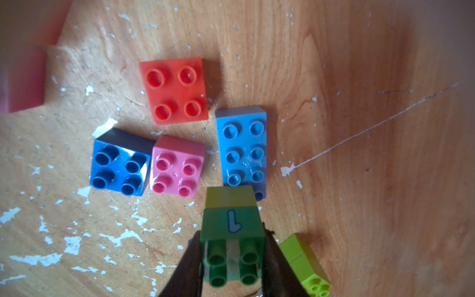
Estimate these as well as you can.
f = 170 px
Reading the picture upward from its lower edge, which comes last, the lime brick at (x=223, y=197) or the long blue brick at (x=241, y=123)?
the long blue brick
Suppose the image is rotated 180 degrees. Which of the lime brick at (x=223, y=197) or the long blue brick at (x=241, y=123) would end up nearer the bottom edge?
the long blue brick
